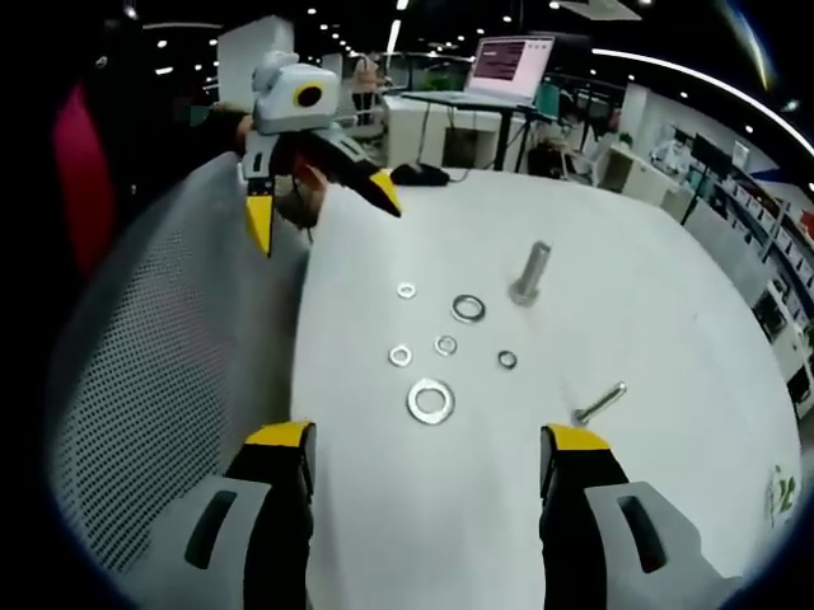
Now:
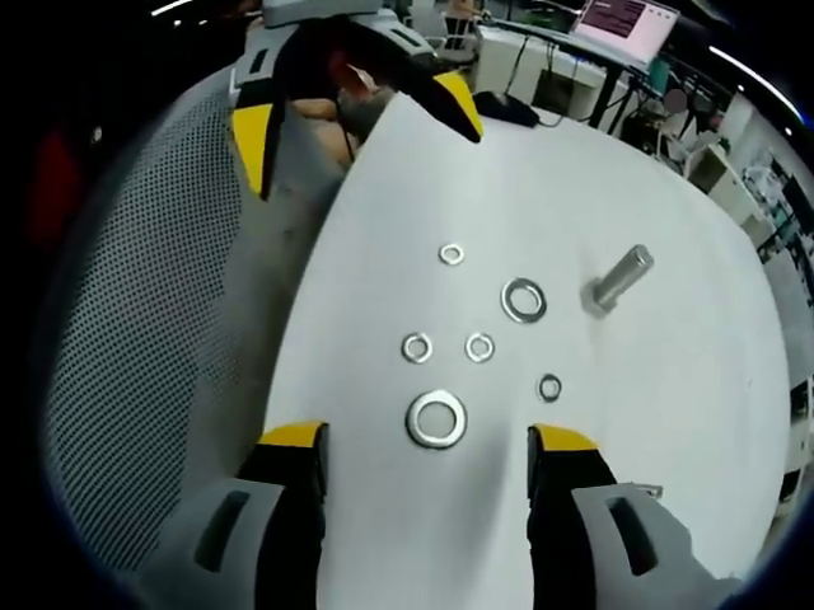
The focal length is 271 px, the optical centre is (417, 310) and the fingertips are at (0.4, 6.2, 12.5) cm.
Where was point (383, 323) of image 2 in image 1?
[367, 345]
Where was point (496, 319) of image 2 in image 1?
[451, 325]
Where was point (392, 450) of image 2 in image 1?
[394, 432]
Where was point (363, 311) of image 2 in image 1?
[351, 341]
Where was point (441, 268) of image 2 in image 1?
[401, 301]
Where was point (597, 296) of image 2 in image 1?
[521, 290]
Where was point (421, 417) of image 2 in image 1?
[418, 400]
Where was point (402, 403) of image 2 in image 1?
[399, 393]
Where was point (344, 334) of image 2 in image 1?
[341, 359]
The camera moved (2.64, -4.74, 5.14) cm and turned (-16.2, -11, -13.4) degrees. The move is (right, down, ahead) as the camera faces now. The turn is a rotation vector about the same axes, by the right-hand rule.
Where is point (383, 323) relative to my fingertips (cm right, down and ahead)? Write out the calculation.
In image 1: (367, 345)
Lens distortion: small
Without the rotation = (367, 345) rotated by (16.2, 11, 13.4) degrees = (422, 262)
Shift in y = 262 - 323 = -61 px
Pixels from centre = 262 - 310 = -48 px
Depth = (focal length * move down - pixels from centre * move ahead) / shift = (271 * (-4.74) - (-48) * 5.14) / (-61) = (-1284.54 - (-246.72)) / (-61) = -1037.82 / (-61) = 17.0 cm
Right of the camera = (x - centre x) * depth / focal length = (383 - 417) * 17.0 / 271 = -2.1 cm
Down from the camera = (y - centre y) * depth / focal length = (323 - 310) * 17.0 / 271 = 0.8 cm
Offset = (right, down, depth) - fingertips = (-2.1, 0.8, 17.0) - (0.4, 6.2, 12.5) = (-2.5, -5.4, 4.5) cm
Would closing now pinch that exact spot? no
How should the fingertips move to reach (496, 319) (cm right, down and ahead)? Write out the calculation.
In image 1: (451, 325)
Lens distortion: small
Without the rotation = (451, 325) rotated by (16.2, 11, 13.4) degrees = (512, 261)
Shift in y = 261 - 319 = -58 px
Pixels from centre = 261 - 310 = -49 px
Depth = (focal length * move down - pixels from centre * move ahead) / shift = (271 * (-4.74) - (-49) * 5.14) / (-58) = (-1284.54 - (-251.86)) / (-58) = -1032.68 / (-58) = 17.8 cm
Right of the camera ≈ 5.4 cm
Down from the camera ≈ 0.6 cm
Offset = (right, down, depth) - fingertips = (5.4, 0.6, 17.8) - (0.4, 6.2, 12.5) = (5.0, -5.6, 5.3) cm
Would closing now pinch that exact spot? no
